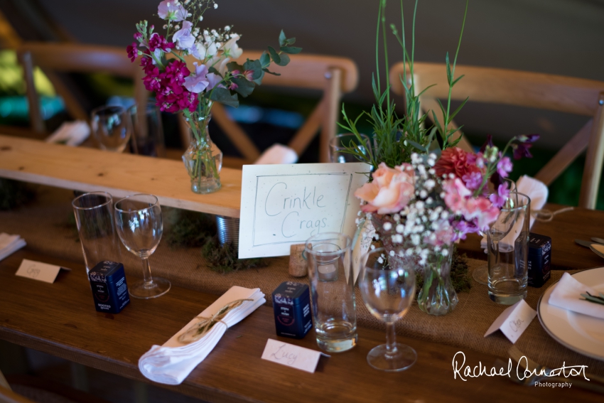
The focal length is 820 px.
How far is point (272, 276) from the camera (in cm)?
128.2
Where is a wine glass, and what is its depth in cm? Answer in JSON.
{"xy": [387, 305], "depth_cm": 102.8}
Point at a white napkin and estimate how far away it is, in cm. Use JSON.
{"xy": [197, 351], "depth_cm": 109.2}
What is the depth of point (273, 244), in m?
1.26
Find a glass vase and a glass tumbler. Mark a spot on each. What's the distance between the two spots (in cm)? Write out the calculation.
Glass vase: at (202, 158), depth: about 129.1 cm
Glass tumbler: at (332, 291), depth: about 108.2 cm
Offset in the image plane: about 26.8 cm
Depth offset = 129.1 - 108.2 = 20.9 cm
Total distance = sqrt(offset in the image plane^2 + depth offset^2) = sqrt(26.8^2 + 20.9^2) = 34.0 cm
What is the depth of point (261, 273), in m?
1.29
